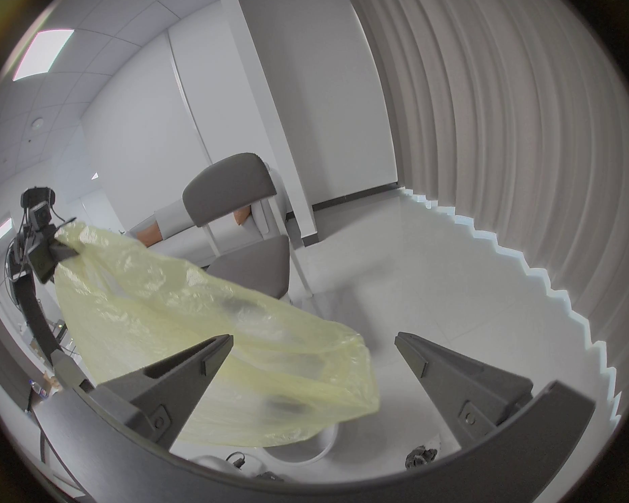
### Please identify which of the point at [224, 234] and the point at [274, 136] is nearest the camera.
point at [274, 136]

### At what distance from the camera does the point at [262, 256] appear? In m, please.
0.62

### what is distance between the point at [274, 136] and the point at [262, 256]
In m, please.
0.88

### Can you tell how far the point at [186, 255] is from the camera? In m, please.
1.36

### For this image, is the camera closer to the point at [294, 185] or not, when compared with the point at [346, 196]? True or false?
True.

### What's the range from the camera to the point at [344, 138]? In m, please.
1.66

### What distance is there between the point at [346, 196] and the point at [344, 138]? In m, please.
0.67

